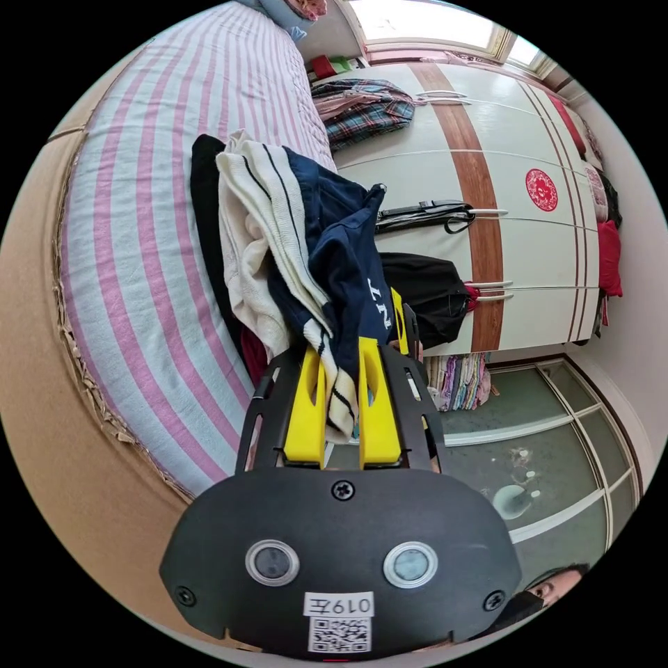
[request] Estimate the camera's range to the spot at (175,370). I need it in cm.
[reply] 9.0 cm
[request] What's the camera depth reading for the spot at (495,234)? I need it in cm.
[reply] 98.1 cm
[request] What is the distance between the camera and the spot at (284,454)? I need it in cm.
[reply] 6.4 cm
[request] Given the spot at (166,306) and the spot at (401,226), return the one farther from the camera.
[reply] The spot at (401,226)
